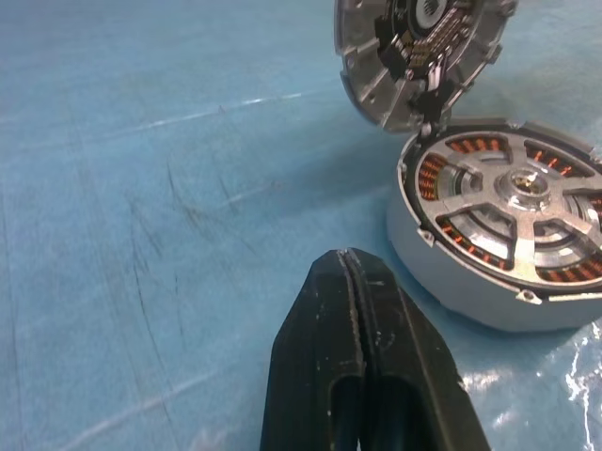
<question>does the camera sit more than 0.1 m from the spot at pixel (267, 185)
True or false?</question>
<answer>True</answer>
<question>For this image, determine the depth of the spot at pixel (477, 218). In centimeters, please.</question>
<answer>13.3 cm</answer>
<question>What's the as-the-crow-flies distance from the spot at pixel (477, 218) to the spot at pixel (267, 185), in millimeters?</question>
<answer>94 mm</answer>
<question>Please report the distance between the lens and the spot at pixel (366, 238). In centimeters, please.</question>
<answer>16.2 cm</answer>
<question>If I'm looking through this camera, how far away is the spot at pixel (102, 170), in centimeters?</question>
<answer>18.3 cm</answer>
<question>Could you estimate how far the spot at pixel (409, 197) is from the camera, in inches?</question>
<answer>5.5 in</answer>
